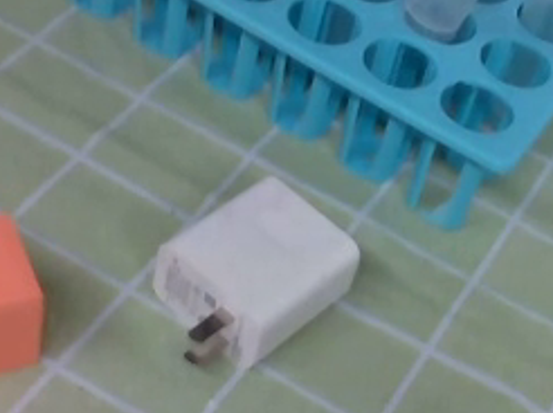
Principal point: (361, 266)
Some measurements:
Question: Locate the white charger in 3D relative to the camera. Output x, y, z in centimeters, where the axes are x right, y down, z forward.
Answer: (-3.2, -0.1, 43.5)

